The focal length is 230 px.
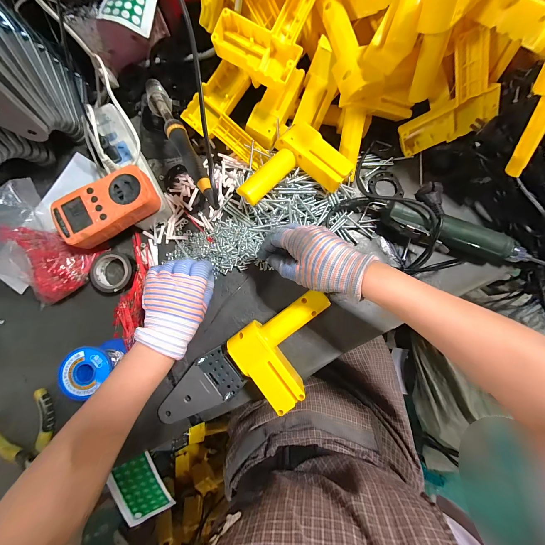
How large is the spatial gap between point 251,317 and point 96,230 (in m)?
0.239

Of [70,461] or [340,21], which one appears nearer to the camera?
[70,461]

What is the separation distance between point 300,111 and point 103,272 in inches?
15.30

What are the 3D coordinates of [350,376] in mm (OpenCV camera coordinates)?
(155, 207, 458)

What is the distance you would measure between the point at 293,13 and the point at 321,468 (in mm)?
585

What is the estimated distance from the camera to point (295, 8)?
0.976 ft

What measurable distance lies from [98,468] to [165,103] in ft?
1.436

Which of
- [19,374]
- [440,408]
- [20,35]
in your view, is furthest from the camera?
[440,408]

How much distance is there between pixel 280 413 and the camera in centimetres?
28.8

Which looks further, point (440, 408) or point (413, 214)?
point (440, 408)

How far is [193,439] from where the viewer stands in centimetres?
72.8

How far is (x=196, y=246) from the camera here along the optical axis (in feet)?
1.181

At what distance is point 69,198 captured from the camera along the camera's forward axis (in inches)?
12.11

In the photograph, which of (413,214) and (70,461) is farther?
(413,214)

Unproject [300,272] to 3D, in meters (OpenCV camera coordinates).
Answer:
(0.032, 0.000, 0.258)

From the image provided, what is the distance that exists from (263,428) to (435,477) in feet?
4.152

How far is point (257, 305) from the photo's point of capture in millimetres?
355

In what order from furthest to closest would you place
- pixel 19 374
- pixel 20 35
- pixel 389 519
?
pixel 19 374
pixel 20 35
pixel 389 519

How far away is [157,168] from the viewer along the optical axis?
382 millimetres

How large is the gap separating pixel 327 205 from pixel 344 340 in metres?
0.209

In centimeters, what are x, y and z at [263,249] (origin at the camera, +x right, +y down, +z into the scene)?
(-1.1, -2.9, 29.5)

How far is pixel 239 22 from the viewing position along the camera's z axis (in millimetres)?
309

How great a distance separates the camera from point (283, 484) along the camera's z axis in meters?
0.253
